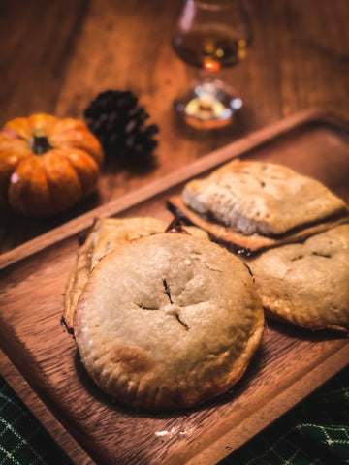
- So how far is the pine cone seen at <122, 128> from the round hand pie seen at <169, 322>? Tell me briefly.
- roughly 219 millimeters
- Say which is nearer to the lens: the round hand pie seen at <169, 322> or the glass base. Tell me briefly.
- Should be the round hand pie.
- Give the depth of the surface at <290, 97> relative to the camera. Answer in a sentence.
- Its depth is about 665 millimeters.
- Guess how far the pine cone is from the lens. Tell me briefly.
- Looks like 588 millimeters.
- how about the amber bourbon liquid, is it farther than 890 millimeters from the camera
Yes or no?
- no
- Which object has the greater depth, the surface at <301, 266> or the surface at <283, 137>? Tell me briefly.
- the surface at <283, 137>
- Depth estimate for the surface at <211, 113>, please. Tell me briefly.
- Roughly 634 millimeters.
